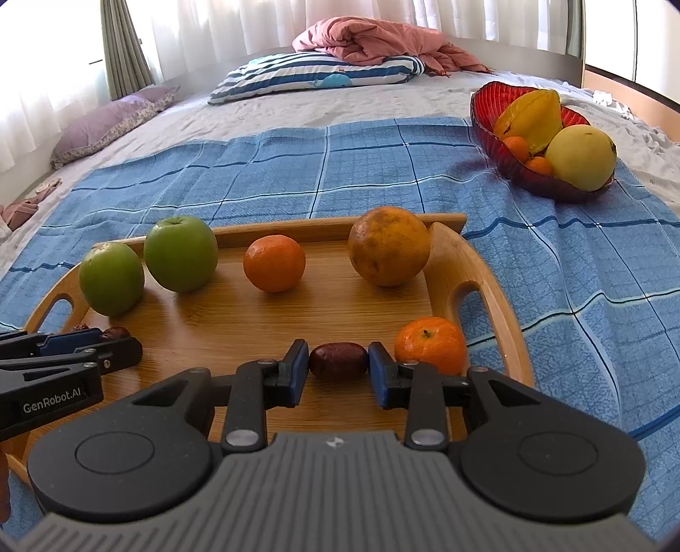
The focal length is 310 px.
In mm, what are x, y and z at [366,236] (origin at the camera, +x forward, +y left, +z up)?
(194, -18, 21)

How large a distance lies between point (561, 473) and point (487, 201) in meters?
0.283

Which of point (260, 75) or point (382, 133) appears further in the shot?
point (260, 75)

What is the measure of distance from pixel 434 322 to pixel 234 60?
160.5 cm

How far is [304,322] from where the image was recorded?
19.9 cm

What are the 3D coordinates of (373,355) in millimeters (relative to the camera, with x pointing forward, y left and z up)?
(120, -15, -33)

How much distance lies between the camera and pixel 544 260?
0.210 metres

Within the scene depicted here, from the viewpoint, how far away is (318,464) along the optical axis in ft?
0.162

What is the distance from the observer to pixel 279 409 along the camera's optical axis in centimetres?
15.7

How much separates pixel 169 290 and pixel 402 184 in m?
0.252

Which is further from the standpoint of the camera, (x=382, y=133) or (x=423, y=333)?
(x=382, y=133)

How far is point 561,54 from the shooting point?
0.998 meters

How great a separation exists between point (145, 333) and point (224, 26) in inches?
62.05

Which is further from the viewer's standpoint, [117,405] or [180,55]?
[180,55]

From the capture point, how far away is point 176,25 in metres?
1.091

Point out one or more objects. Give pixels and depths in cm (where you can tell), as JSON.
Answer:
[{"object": "small mandarin", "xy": [429, 344], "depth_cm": 14.4}, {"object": "red glass bowl", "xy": [488, 123]}]

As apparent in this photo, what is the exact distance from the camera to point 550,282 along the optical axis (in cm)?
19.2

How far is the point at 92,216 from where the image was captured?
0.357m
